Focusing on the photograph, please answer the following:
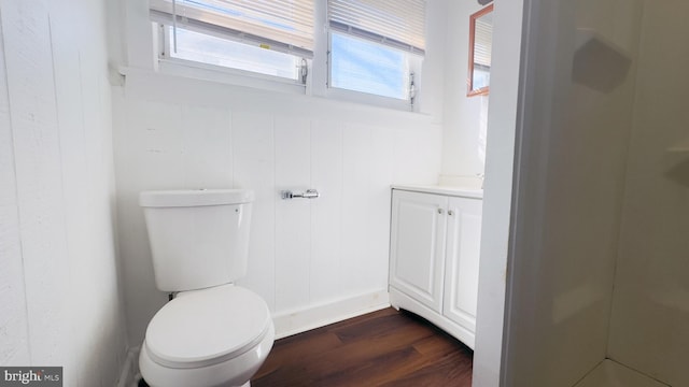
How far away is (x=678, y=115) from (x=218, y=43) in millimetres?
1845

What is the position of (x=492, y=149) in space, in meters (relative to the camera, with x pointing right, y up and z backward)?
(0.34, 0.10, -0.62)

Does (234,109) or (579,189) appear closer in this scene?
(579,189)

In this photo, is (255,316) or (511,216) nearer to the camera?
(511,216)

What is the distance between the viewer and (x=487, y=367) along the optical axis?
2.18ft

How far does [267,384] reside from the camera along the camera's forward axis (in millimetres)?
1117

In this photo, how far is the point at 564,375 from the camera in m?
0.76

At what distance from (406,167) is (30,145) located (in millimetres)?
1636

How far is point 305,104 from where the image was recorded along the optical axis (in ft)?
4.72

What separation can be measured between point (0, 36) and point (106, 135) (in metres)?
0.68

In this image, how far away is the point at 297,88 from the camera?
154cm

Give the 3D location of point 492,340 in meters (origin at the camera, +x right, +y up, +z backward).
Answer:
(0.35, -0.35, -0.64)

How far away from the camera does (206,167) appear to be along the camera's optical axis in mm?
1246

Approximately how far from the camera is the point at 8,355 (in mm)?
420

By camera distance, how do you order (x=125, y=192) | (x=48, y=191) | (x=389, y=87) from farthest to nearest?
(x=389, y=87)
(x=125, y=192)
(x=48, y=191)

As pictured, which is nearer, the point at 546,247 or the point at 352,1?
the point at 546,247

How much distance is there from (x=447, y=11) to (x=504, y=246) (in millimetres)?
1895

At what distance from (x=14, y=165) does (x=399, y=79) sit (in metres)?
1.88

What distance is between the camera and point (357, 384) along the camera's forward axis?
113cm

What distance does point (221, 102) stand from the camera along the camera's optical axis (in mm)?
1259

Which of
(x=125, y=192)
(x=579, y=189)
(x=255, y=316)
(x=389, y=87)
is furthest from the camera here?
(x=389, y=87)

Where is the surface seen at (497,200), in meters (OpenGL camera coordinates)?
(0.35, -0.02, -0.61)

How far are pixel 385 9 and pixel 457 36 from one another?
0.54 meters
